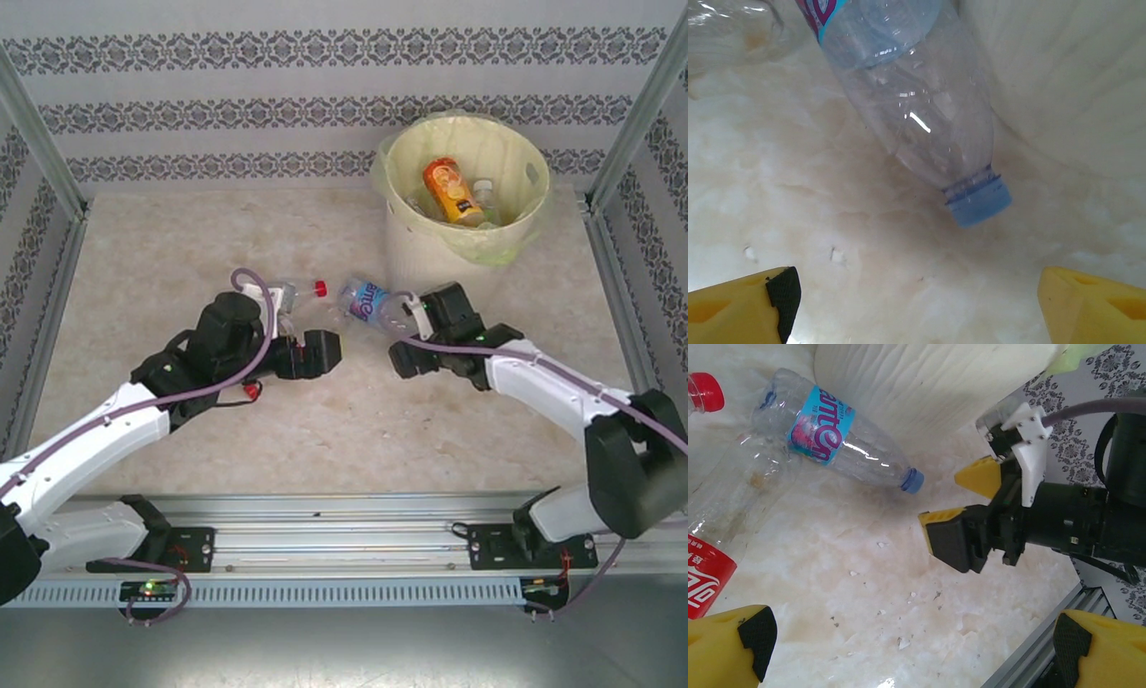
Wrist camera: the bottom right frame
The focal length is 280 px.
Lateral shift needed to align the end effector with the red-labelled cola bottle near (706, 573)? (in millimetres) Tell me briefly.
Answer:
Maybe 140 mm left.
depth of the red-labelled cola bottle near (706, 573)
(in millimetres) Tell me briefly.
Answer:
Approximately 188 mm.
